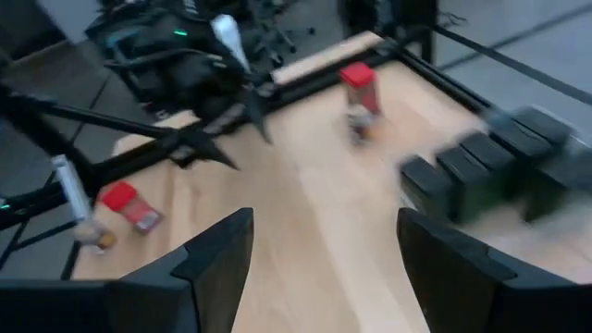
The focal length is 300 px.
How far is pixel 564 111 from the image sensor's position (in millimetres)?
1486

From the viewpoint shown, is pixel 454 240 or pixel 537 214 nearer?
pixel 454 240

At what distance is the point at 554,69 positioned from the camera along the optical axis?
5.562 ft

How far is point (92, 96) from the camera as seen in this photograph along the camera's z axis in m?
3.61

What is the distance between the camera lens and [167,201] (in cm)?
56.6

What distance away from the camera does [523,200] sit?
1.093 ft

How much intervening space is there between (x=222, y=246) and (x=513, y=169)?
0.34 m

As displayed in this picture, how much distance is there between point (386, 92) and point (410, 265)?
54.6 centimetres

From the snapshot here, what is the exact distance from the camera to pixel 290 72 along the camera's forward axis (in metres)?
0.75

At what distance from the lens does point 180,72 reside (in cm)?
36.5

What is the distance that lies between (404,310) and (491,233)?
0.14m

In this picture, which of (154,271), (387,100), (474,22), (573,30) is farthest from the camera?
(474,22)

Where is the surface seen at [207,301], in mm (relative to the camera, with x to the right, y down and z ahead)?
(-20, 29, 65)

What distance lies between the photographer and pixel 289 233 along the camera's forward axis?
43.2 centimetres

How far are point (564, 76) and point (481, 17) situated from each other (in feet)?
3.13

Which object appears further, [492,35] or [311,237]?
[492,35]

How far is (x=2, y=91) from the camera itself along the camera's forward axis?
0.50 meters

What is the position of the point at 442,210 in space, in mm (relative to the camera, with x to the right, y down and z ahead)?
(157, 47, 324)

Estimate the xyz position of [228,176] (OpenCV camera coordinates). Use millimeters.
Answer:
(-129, 16, 560)

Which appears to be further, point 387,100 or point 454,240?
point 387,100

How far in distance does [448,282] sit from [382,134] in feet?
1.50

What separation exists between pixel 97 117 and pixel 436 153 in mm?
596

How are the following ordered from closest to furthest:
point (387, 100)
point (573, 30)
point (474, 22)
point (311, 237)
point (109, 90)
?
point (311, 237) → point (387, 100) → point (573, 30) → point (474, 22) → point (109, 90)
